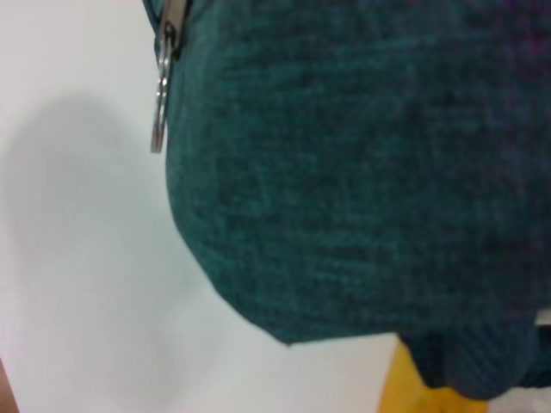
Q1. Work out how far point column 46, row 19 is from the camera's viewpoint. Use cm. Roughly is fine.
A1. About 32 cm

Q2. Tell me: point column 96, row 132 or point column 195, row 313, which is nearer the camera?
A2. Point column 195, row 313

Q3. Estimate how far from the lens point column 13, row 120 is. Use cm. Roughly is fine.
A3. About 30 cm

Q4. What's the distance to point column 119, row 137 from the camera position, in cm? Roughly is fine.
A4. About 28 cm

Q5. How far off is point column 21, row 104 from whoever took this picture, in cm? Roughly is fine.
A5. About 31 cm

